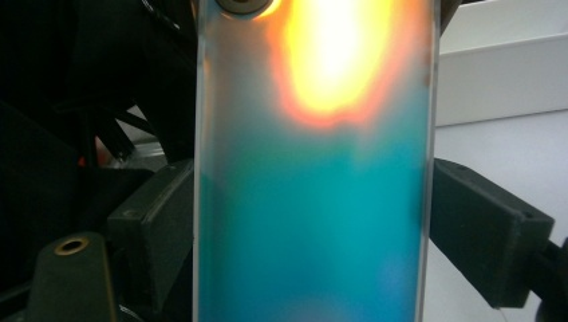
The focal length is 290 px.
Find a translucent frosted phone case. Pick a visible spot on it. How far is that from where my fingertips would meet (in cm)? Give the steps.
Where the fingertips would meet: pixel (306, 177), depth ≈ 11.2 cm
Translucent frosted phone case: pixel (312, 158), depth ≈ 7.8 cm
Forward = object depth − fingertip depth = 7.8 − 11.2 = -3.4 cm
Right of the fingertips ≈ -0.1 cm
Down from the fingertips ≈ -0.7 cm
Distance = √(forward² + right² + down²) = √((-3.4)² + (-0.1)² + (-0.7)²) = 3.5 cm
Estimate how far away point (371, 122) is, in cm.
7.8
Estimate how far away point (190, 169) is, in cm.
8.1
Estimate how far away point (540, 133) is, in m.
0.295
